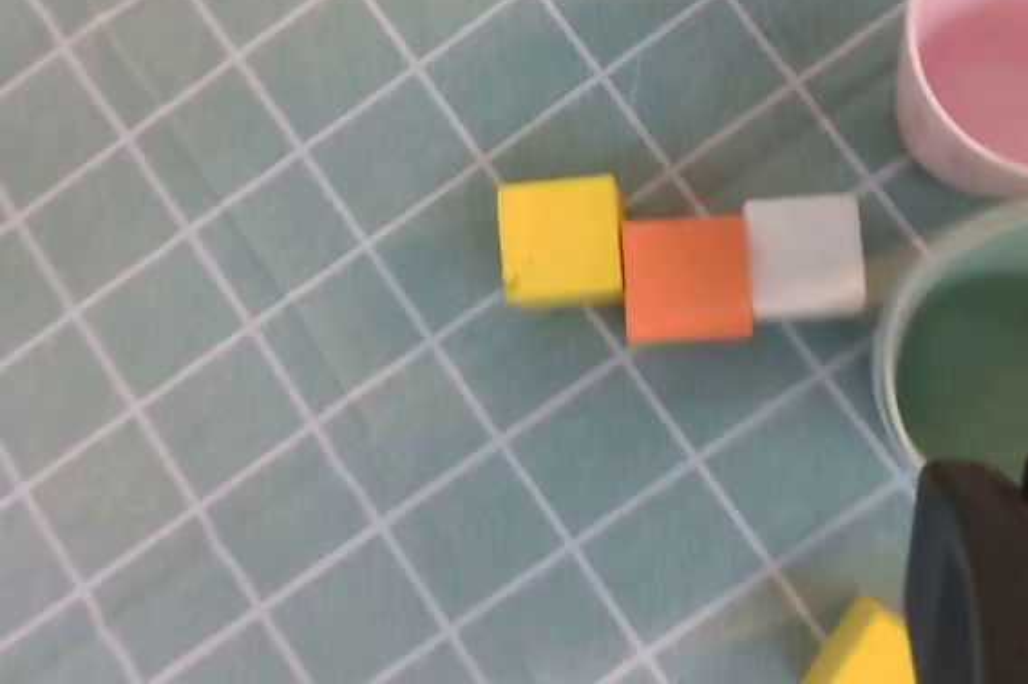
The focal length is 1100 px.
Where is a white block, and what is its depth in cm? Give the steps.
Location: (806, 257)
Endpoints: (801, 198), (809, 317)
Apparent size = sqrt((809 - 801)^2 + (317 - 198)^2) = 119 px
Physical size ≈ 3.5 cm
Depth = focal length * physical size / apparent size = 1100 * 3.5 / 119 = 32.4 cm
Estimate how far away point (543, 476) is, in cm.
35.5
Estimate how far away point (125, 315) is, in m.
0.38
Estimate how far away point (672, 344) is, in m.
0.36
